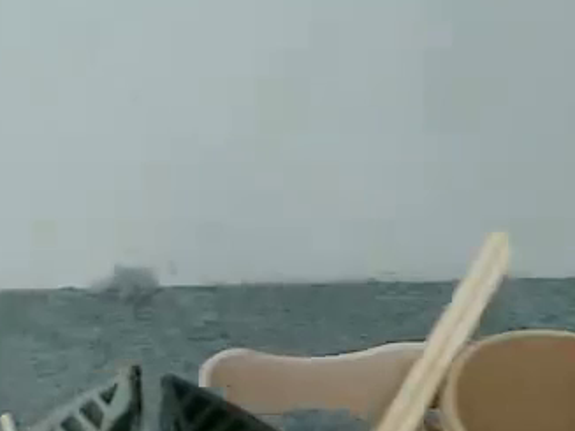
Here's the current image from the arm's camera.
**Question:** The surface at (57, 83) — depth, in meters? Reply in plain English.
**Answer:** The surface at (57, 83) sits about 0.446 meters away.

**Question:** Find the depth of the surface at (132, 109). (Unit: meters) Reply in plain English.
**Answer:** Roughly 0.463 meters.

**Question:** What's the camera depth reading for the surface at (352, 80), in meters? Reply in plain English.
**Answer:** 0.478 meters, roughly.

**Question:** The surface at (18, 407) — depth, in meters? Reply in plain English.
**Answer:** Approximately 0.420 meters.

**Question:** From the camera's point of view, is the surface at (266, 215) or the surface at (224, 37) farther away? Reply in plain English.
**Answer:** Probably the surface at (266, 215).

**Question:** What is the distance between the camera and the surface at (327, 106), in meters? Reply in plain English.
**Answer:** 0.484 meters from the camera.

